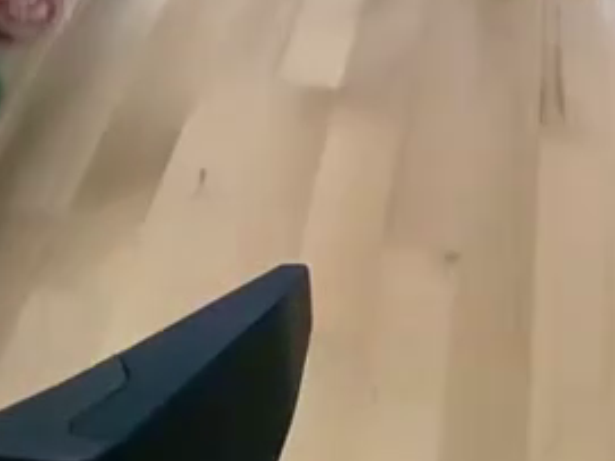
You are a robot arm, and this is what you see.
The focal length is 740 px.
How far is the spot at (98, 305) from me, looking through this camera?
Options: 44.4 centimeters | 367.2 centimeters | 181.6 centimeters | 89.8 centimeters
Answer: 44.4 centimeters
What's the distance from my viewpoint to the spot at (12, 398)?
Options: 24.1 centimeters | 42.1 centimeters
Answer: 42.1 centimeters
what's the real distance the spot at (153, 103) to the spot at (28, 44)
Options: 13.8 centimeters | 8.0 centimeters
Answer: 8.0 centimeters
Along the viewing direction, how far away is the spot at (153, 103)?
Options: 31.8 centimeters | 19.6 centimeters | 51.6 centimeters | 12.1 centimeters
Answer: 51.6 centimeters
